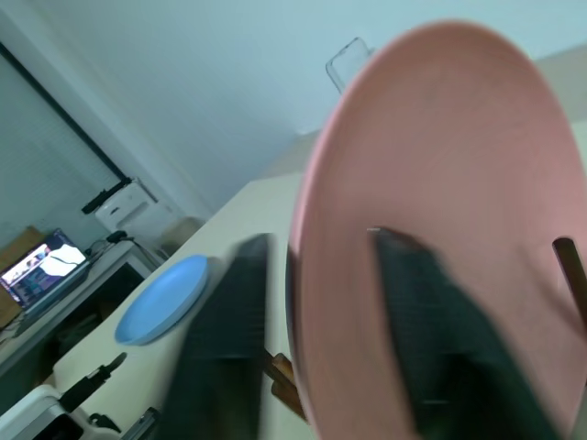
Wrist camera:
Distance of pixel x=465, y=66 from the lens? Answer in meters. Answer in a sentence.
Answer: Pixel x=465, y=66 has a depth from the camera of 0.136 meters.
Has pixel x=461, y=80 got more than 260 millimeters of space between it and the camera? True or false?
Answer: False.
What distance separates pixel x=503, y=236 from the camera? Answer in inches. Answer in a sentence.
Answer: In this image, the depth of pixel x=503, y=236 is roughly 6.3 inches.
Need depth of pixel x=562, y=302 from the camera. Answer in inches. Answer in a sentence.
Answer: The range from the camera to pixel x=562, y=302 is 6.3 inches.
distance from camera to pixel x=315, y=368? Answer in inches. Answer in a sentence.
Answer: Pixel x=315, y=368 lies at roughly 3.4 inches from the camera.
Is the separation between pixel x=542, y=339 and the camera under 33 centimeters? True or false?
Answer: True.
